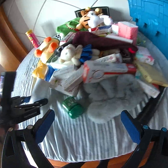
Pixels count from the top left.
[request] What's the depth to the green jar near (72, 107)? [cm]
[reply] around 16.9 cm
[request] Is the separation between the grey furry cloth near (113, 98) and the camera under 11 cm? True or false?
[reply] false
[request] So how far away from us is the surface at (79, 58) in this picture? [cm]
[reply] around 19.7 cm
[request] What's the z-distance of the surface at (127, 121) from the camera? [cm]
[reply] around 8.1 cm
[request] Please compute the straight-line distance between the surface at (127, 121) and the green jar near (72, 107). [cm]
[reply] around 11.9 cm
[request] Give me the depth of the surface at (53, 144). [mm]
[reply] around 159 mm
